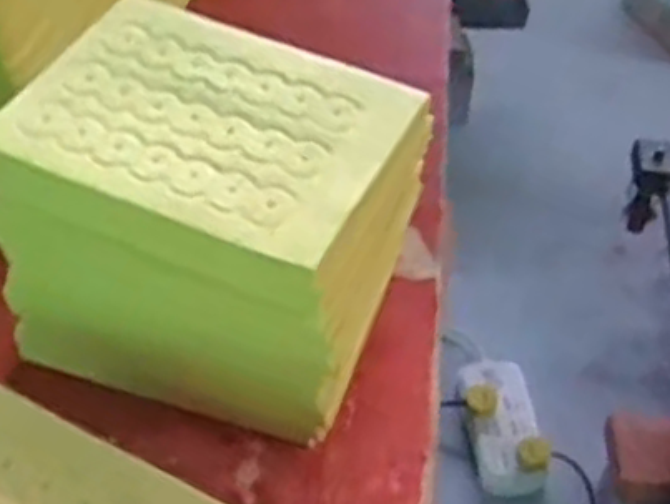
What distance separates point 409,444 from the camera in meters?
0.535

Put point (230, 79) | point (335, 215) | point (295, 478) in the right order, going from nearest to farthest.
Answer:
point (335, 215) → point (230, 79) → point (295, 478)

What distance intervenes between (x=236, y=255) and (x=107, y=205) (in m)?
0.059

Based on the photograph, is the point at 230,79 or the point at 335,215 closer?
the point at 335,215

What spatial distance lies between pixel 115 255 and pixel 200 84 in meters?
0.085

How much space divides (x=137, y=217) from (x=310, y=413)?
13.4 cm

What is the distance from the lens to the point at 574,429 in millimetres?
1511

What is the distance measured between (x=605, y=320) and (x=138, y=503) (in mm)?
1361

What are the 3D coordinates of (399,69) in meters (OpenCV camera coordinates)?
(0.050, -0.141, 0.811)

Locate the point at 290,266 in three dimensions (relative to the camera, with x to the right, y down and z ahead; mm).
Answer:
(-17, 6, 415)

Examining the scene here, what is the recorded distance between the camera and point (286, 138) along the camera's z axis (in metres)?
0.456

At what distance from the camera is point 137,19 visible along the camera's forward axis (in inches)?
19.83

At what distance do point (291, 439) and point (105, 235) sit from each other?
149 millimetres

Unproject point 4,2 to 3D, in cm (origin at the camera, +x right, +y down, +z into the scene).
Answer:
(-16.0, -12.1, 52.1)

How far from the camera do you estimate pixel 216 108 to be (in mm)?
468

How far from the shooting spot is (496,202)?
1744mm

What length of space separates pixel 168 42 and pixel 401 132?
0.394 feet

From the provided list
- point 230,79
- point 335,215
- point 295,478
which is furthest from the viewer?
point 295,478

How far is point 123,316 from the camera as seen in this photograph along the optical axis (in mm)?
492

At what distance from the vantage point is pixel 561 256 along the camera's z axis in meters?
1.710

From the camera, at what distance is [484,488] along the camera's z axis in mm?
1468

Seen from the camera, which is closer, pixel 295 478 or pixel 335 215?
pixel 335 215
